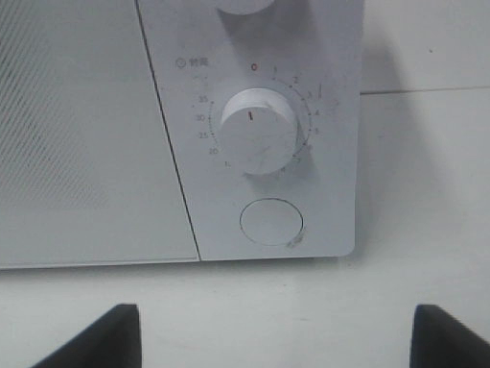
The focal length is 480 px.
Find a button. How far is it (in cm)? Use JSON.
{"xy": [270, 222], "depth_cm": 26.8}
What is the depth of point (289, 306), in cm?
27.9
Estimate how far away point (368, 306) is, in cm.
27.3
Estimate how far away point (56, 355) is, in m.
0.09
